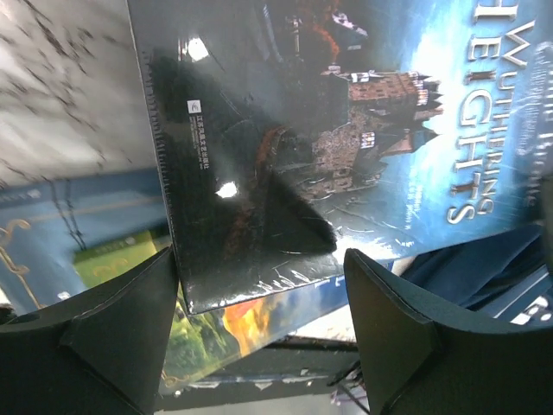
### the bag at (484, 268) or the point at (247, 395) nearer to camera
Comparing how far the bag at (484, 268) and the point at (247, 395) are from the camera, the nearer is the bag at (484, 268).

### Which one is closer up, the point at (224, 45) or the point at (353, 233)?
Between the point at (353, 233) and the point at (224, 45), the nearer to the camera turns out to be the point at (224, 45).

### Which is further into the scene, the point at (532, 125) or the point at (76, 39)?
Measured from the camera, the farther of the point at (532, 125) and the point at (76, 39) is the point at (532, 125).

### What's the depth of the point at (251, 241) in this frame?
The estimated depth of the point at (251, 241) from the camera is 5.6 inches.

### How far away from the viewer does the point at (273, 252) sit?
The camera sees the point at (273, 252) at a depth of 5.8 inches.

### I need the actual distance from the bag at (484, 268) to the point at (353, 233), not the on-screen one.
In the real scene, the bag at (484, 268) and the point at (353, 233) are separated by 8.7 inches, point to point.

